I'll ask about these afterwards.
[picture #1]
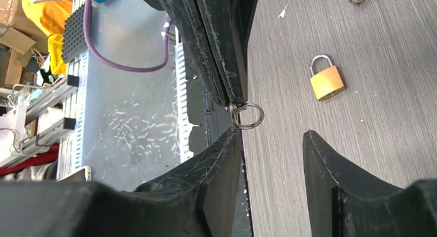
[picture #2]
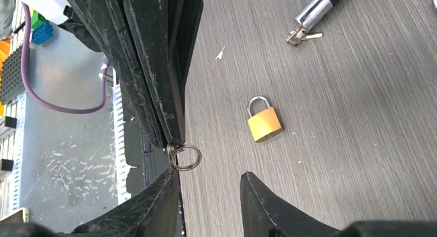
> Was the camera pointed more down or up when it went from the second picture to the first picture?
down
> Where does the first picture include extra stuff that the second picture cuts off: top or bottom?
bottom
